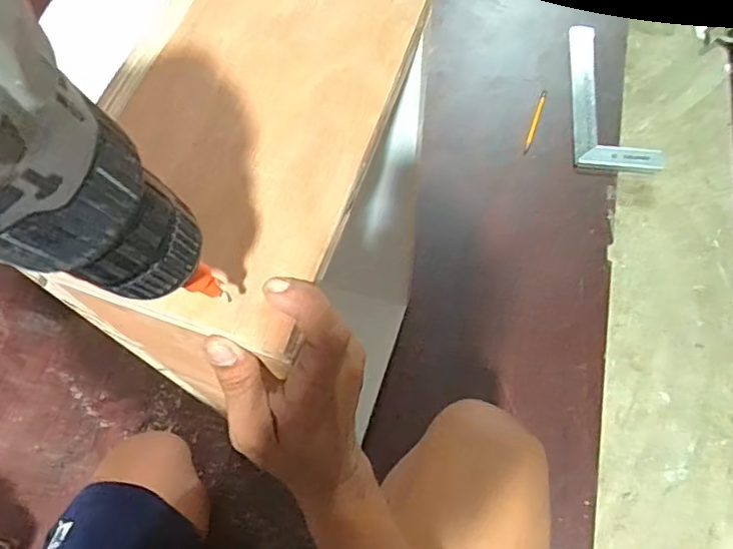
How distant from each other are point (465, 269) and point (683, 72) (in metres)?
0.590

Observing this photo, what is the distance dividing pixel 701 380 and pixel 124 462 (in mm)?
777

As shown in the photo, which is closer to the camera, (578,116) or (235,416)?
(235,416)

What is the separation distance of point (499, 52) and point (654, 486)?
30.10 inches

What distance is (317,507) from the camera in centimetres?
33.6

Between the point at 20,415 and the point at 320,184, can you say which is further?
the point at 20,415

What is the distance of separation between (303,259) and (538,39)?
37.07 inches

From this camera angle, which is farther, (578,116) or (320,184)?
(578,116)

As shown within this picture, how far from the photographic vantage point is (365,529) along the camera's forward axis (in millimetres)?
333

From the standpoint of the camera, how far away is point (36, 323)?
83.7cm

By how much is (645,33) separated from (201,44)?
3.317 feet

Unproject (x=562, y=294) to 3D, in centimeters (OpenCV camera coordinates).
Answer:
(29.4, 2.9, 85.9)

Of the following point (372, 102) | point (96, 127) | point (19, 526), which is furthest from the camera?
point (19, 526)

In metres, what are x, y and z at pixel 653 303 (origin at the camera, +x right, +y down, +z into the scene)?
(0.435, 0.043, 0.868)

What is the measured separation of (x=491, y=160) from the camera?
953mm

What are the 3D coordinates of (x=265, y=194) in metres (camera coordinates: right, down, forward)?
(-0.053, -0.042, 0.302)

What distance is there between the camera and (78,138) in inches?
5.28

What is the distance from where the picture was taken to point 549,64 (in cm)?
102.4

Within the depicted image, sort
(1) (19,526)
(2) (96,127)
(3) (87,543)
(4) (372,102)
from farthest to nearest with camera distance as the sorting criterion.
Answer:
(1) (19,526) → (3) (87,543) → (4) (372,102) → (2) (96,127)

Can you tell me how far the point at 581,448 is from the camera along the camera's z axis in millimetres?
753

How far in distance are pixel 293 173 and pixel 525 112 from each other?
0.777 metres

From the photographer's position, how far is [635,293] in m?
0.870

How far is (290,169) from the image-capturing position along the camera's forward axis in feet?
1.012
